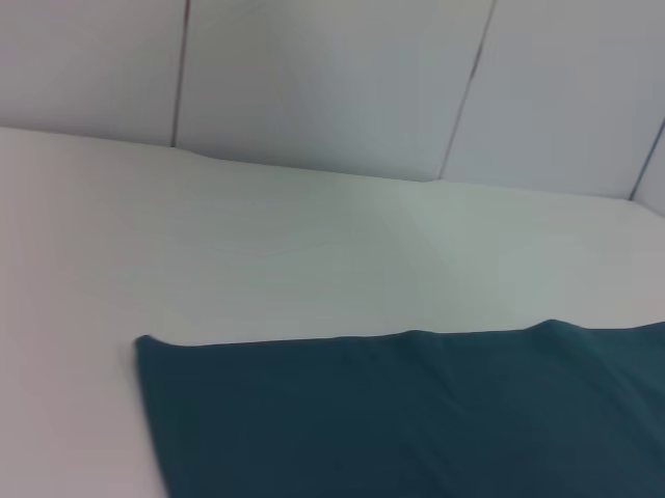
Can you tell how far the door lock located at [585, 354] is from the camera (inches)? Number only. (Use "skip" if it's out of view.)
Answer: skip
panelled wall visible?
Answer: Yep
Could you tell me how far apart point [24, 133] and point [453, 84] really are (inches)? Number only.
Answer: 22.0
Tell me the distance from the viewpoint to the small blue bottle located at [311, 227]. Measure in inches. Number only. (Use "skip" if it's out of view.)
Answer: skip
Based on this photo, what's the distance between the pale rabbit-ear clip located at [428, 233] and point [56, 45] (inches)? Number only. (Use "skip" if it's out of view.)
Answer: skip
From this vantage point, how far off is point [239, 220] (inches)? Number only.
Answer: 26.1
